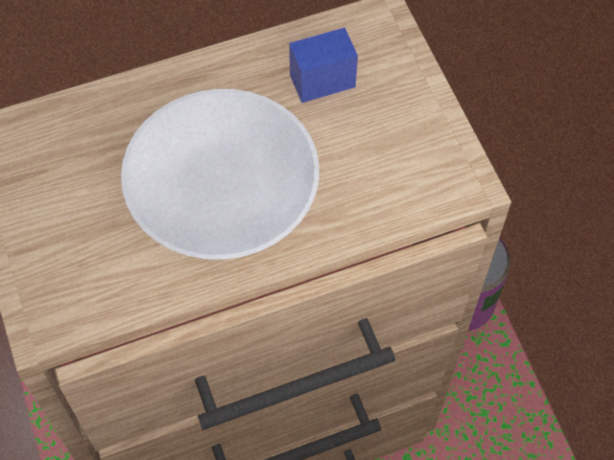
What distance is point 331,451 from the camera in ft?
3.452

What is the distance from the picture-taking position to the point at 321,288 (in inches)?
28.50

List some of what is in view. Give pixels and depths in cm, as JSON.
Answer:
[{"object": "block", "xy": [322, 64], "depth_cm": 74.2}]

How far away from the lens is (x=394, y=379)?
0.934 m

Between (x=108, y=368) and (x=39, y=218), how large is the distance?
4.35 inches

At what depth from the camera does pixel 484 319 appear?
3.944ft

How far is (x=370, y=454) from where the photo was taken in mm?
1114

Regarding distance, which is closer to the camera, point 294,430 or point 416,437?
point 294,430

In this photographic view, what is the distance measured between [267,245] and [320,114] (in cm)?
12.1

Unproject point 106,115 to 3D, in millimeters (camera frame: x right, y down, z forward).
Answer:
(-137, -78, 767)

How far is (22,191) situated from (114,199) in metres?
0.061

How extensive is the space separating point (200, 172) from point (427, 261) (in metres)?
0.160

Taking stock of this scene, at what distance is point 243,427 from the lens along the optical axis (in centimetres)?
89.6

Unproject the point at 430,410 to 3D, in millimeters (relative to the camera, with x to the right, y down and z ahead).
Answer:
(116, 170, 1055)

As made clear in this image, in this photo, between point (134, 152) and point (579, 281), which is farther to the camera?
point (579, 281)

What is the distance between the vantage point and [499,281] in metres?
1.127

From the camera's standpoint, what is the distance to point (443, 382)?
3.395 ft

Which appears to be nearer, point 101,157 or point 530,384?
point 101,157
